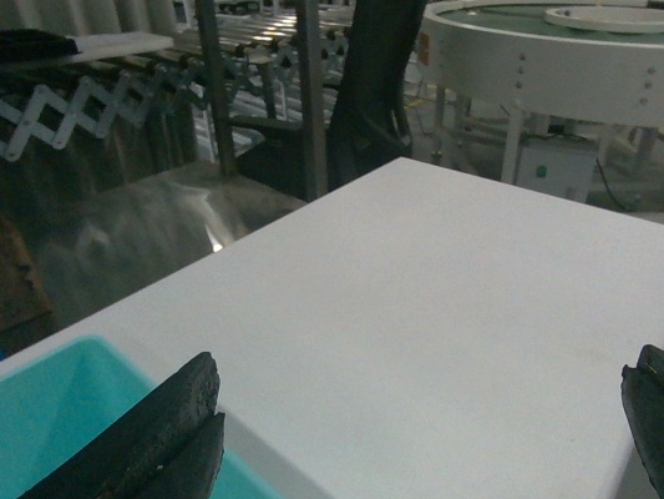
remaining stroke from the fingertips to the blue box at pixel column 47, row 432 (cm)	14.7
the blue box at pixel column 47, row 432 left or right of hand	left
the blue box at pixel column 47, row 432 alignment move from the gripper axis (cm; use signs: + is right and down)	-22.8, 20.2
